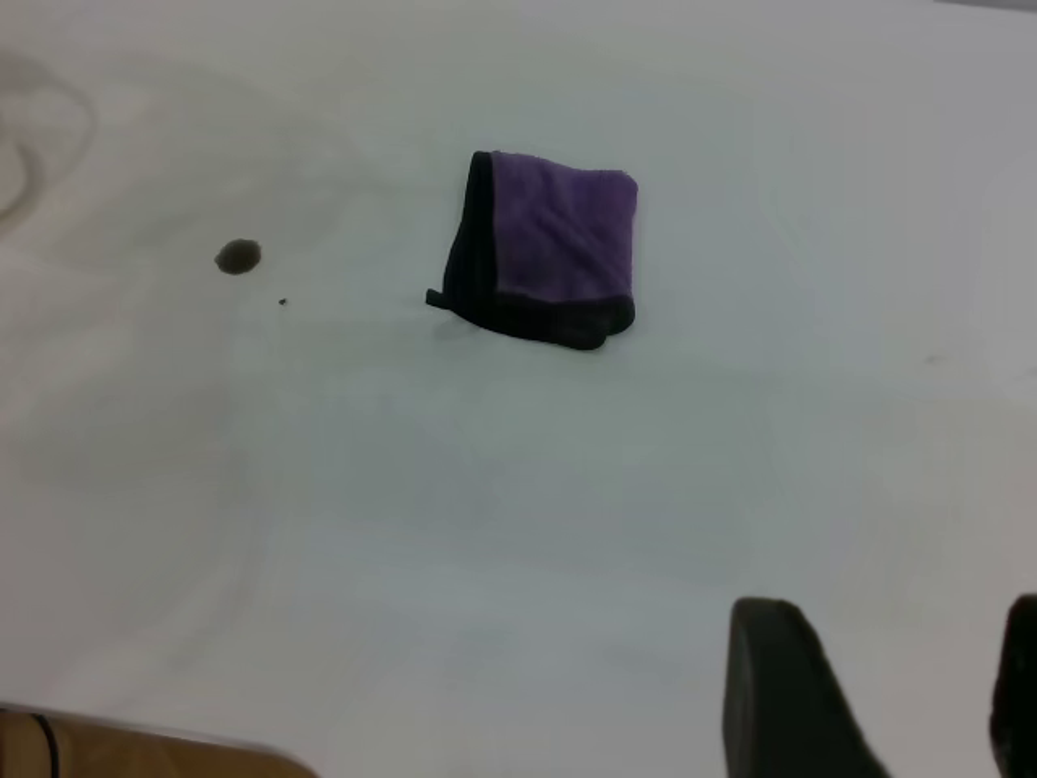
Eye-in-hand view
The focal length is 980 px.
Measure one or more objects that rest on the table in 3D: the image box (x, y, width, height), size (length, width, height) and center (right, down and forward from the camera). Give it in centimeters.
1. purple folded cloth: [426, 152, 212, 198]; [12.4, 11.2, 2.3]; [1.6, -8.6, 58.9] cm

